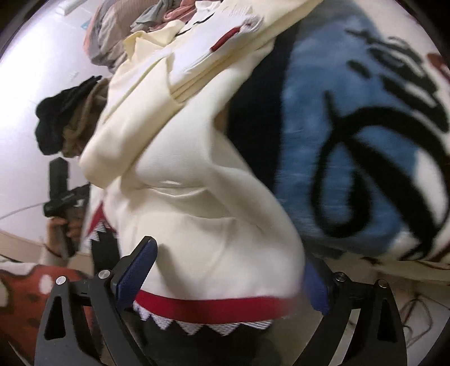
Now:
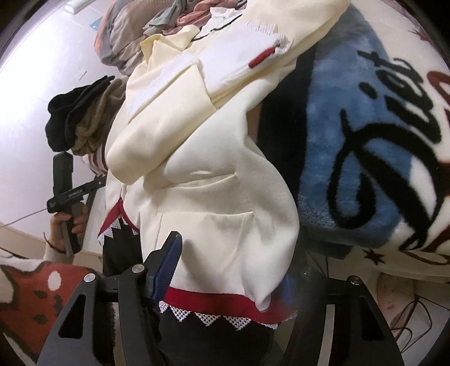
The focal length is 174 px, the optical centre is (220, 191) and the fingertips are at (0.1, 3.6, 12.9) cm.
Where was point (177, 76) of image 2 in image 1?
[147, 71]
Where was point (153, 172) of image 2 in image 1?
[126, 173]
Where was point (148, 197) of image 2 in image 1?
[125, 200]
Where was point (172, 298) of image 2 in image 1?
[152, 304]
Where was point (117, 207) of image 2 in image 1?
[100, 210]
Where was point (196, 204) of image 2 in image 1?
[171, 207]
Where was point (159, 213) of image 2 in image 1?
[136, 216]
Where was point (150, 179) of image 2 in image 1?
[124, 181]
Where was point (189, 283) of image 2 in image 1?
[168, 289]
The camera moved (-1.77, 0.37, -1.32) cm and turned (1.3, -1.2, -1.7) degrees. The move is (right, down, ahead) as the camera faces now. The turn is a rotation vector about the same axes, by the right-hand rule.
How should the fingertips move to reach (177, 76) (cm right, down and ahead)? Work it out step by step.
In image 1: (147, 71)
Lens distortion: too large to triangulate
Depth by eye ≈ 12.9 cm
Right of the camera ≈ -3.9 cm
Down from the camera ≈ -10.5 cm
Offset = (right, down, depth) - fingertips = (-3.9, -10.5, 12.9) - (0.1, 3.6, 12.9) = (-4.0, -14.1, 0.0) cm
Between the fingers? no
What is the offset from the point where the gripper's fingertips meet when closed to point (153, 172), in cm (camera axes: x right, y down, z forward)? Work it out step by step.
In image 1: (126, 173)
Lens distortion: too large to triangulate
Depth by eye ≈ 14.4 cm
Right of the camera ≈ -5.9 cm
Down from the camera ≈ -1.7 cm
Offset = (right, down, depth) - fingertips = (-5.9, -1.7, 14.4) - (0.1, 3.6, 12.9) = (-6.0, -5.3, 1.5) cm
Between the fingers? no
